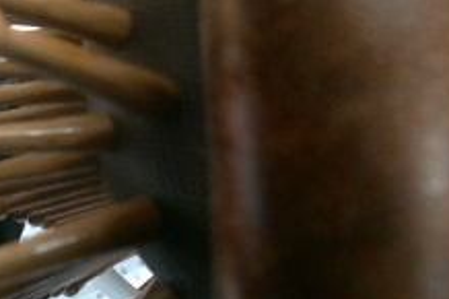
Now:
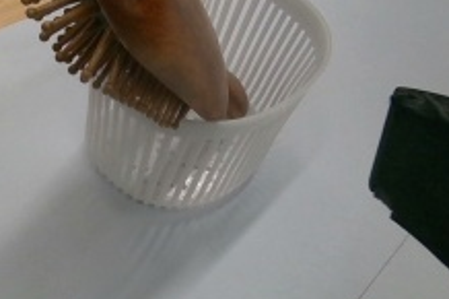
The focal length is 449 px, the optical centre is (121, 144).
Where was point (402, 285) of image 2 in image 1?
out of view
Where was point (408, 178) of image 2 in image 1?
on the gripper
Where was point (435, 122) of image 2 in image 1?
on the gripper
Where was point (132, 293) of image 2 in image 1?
out of view
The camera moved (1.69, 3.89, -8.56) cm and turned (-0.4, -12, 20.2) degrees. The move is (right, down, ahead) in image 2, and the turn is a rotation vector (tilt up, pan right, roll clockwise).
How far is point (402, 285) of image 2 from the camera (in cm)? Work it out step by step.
In image 1: out of view, so can't triangulate
Depth by eye: about 26.2 cm
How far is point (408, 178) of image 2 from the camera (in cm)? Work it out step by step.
In image 1: it moves with the camera, so can't triangulate
Depth by eye: about 8.0 cm
